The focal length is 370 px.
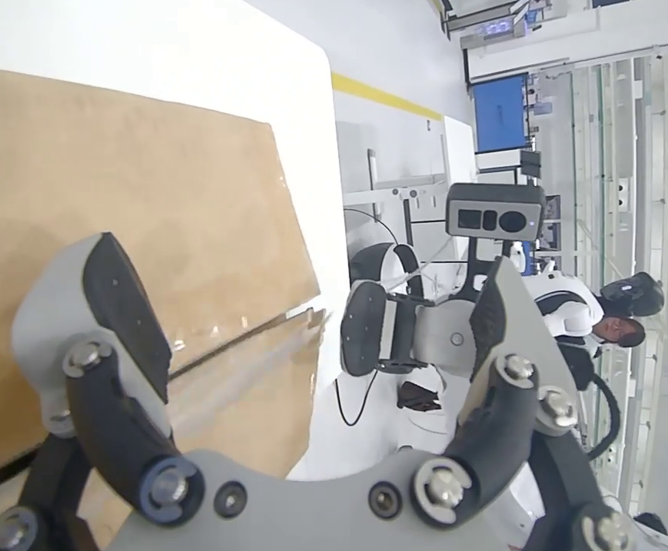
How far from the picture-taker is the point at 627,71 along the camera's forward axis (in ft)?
17.040

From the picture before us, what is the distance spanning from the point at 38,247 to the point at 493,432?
13.9 cm

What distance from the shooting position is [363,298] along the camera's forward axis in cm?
23.1

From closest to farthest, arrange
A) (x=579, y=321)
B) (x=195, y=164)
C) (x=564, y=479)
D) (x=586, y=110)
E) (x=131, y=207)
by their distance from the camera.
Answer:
(x=564, y=479)
(x=131, y=207)
(x=195, y=164)
(x=579, y=321)
(x=586, y=110)

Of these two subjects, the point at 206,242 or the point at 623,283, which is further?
the point at 623,283

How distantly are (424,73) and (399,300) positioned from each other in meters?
4.182

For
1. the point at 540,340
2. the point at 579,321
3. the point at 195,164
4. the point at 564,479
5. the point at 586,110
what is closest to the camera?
the point at 564,479

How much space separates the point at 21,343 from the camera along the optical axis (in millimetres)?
78

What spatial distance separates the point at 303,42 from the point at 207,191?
1.681ft

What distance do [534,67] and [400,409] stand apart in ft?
16.184

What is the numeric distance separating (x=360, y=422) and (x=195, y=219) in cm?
249.7

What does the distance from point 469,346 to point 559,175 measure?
6.820m

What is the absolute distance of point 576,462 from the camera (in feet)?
0.253

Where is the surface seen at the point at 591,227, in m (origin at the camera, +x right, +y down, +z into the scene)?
(4.020, -0.743, 5.851)

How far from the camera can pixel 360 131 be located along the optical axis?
2422mm

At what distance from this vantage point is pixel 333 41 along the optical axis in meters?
2.031

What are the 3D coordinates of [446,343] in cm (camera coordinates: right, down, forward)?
(7.6, 4.5, 25.8)

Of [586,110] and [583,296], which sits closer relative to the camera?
[583,296]

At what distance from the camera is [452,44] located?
4.813m

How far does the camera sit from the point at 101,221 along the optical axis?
130 millimetres

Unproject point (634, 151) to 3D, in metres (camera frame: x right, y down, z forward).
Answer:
(4.416, -1.805, 5.330)

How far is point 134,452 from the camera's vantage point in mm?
64

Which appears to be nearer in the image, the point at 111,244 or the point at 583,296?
the point at 111,244
